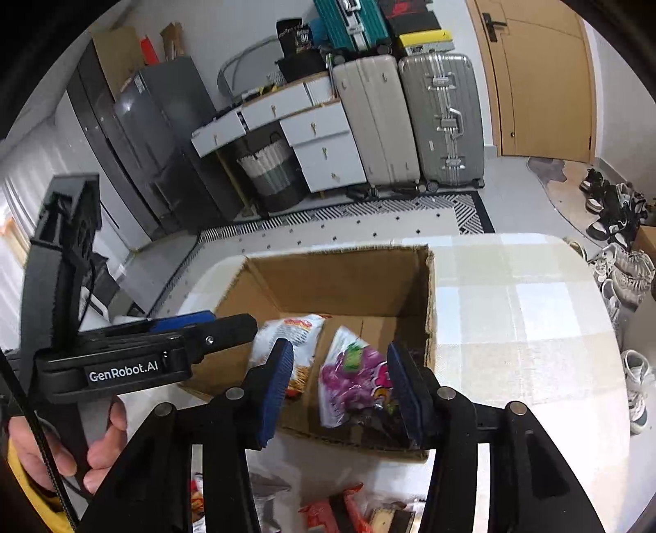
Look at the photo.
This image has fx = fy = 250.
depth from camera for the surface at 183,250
Roughly 194.1 centimeters
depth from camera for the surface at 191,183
Roughly 162.4 centimeters
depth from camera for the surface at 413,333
Roughly 26.5 centimeters
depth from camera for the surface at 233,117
Roughly 117.5 centimeters
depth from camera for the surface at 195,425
Roughly 6.3 centimeters
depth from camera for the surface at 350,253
Roughly 23.4 centimeters
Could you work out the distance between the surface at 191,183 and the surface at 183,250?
Roughly 63.1 centimeters
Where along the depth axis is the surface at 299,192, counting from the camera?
Roughly 169.8 centimeters
